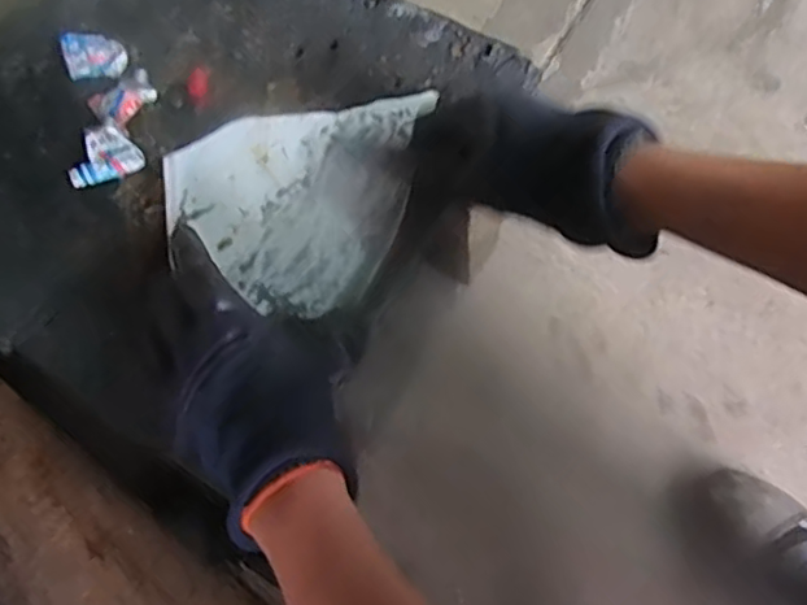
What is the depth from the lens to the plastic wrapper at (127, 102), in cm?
49.8
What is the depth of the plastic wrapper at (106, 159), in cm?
48.2
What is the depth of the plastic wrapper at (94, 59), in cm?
50.0
